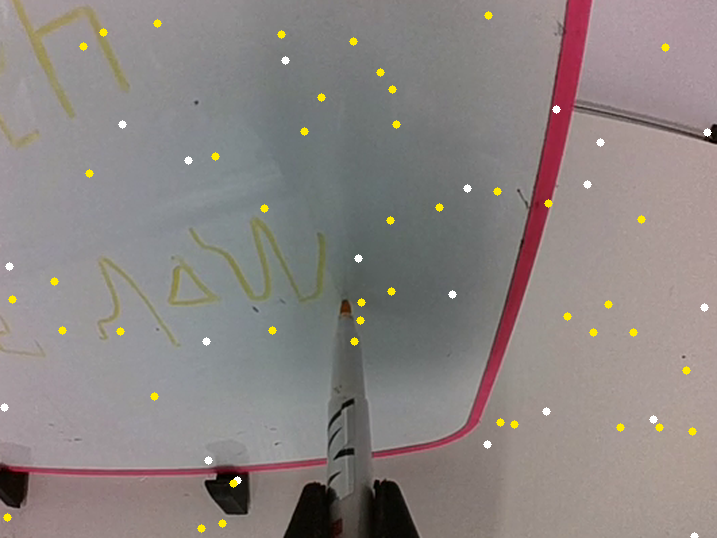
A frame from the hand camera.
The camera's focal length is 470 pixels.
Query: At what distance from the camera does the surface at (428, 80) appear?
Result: 9.4 cm
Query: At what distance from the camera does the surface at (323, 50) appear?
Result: 8.6 cm
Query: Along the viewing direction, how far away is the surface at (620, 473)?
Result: 23.3 cm
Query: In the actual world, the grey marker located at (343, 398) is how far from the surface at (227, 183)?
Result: 5.8 cm
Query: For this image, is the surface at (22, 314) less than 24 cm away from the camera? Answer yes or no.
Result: yes
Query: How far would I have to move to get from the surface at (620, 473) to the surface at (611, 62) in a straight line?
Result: 38.4 cm
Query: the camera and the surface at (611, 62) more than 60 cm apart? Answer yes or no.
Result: no
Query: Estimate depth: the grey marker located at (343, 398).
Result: 10.9 cm
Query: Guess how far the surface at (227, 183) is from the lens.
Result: 10.6 cm
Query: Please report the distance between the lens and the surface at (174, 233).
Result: 11.4 cm
